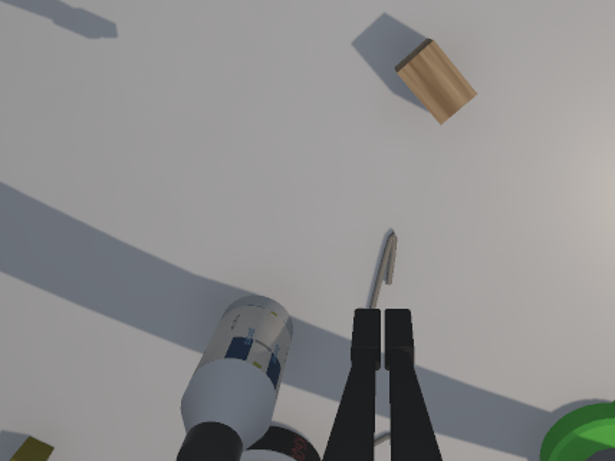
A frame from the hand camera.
How far is the bottle at column 233, row 389 from where the picture was taken? Answer: 31.0 centimetres
How far is the block at column 436, row 81 from where the picture was taken? Answer: 30.2 centimetres
How far is the surface at column 427, row 30 from where the picture was taken? Answer: 32.9 centimetres
How far is the surface at column 540, row 226 from where the picture was taken? Answer: 36.2 centimetres
How far is the surface at column 209, row 151 from where the picture was taken? Answer: 36.9 centimetres
How far is the surface at column 308, row 49 from where the picture was taken? Answer: 34.0 centimetres
Q: distance between the block at column 436, row 81 and the bottle at column 233, row 389? Answer: 19.8 centimetres
